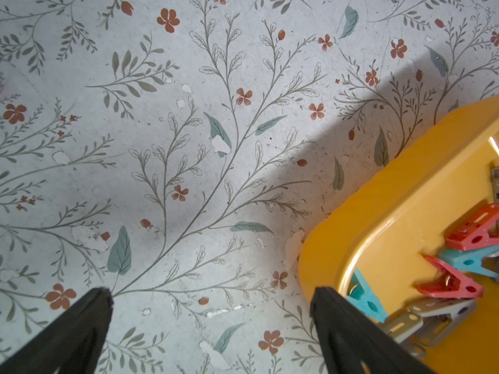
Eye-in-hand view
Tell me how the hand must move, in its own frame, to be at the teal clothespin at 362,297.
right 10.7 centimetres, down 6.8 centimetres, forward 4.9 centimetres

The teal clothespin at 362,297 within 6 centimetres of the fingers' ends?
no

